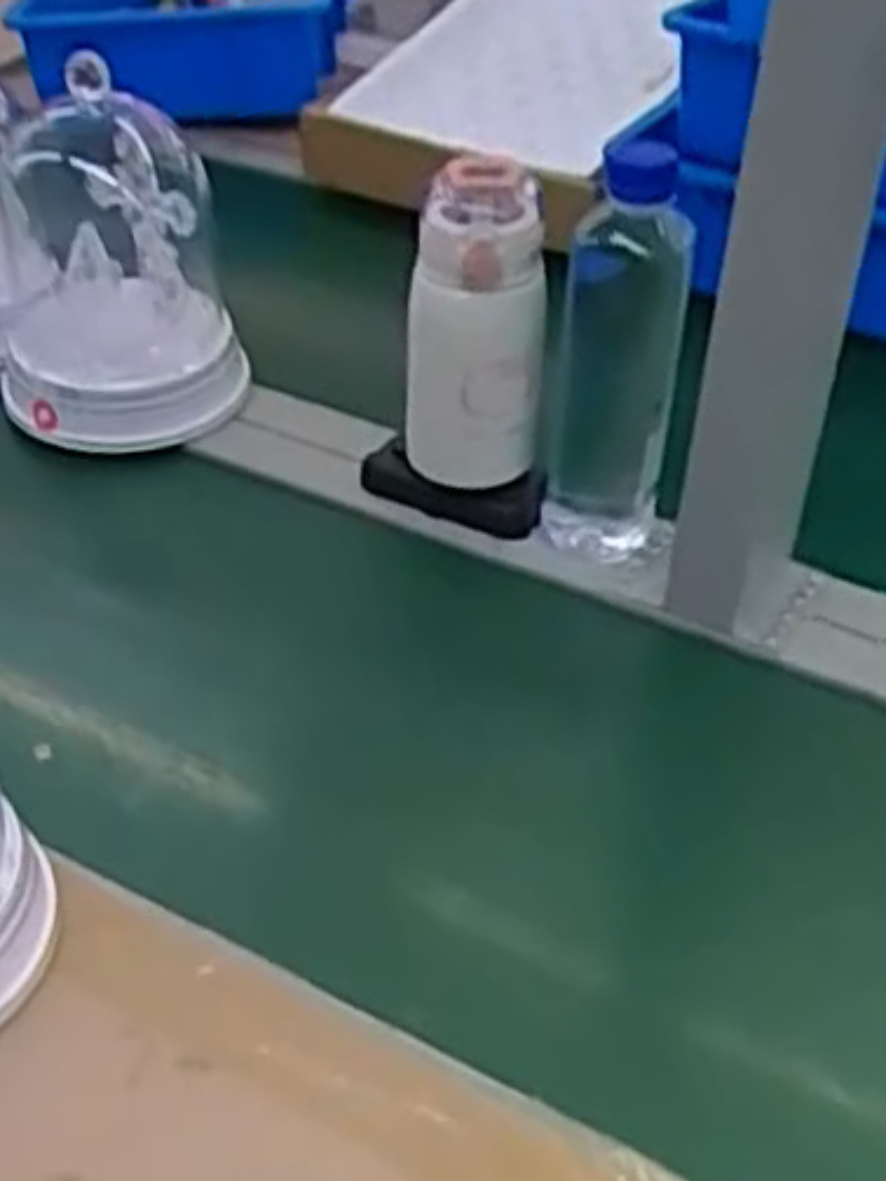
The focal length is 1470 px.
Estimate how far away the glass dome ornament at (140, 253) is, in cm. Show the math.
Opposite edges: (92, 50), (92, 455)
Physical size: about 24.1 cm
Size in pixels = 455 - 50 = 405 px
Distance from the camera = focal length * physical size / size in pixels = 1470 * 24.1 / 405 = 87.5 cm
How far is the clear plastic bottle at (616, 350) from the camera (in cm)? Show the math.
Opposite edges: (647, 136), (600, 561)
Physical size: about 21.8 cm
Size in pixels = sqrt((647 - 600)^2 + (561 - 136)^2) = 428 px
Distance from the camera = focal length * physical size / size in pixels = 1470 * 21.8 / 428 = 74.9 cm
